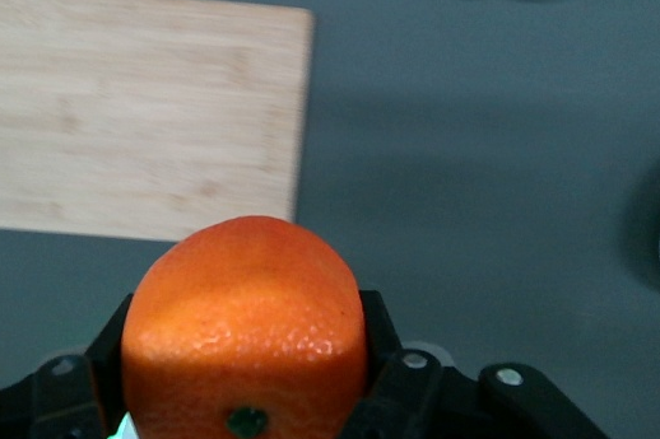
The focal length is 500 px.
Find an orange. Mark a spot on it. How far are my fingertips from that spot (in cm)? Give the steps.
Where the fingertips would meet: pixel (254, 334), depth ≈ 16.4 cm
Orange: pixel (243, 353), depth ≈ 10.7 cm
Forward = object depth - fingertip depth = 10.7 - 16.4 = -5.7 cm
Right of the fingertips ≈ 0.1 cm
Down from the fingertips ≈ -1.8 cm
Total distance = √(forward² + right² + down²) = √((-5.7)² + 0.1² + (-1.8)²) = 6.0 cm
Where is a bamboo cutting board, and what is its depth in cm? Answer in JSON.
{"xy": [110, 113], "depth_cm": 45.1}
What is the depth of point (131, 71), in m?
0.44
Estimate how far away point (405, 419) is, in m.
0.09
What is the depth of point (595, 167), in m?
0.49
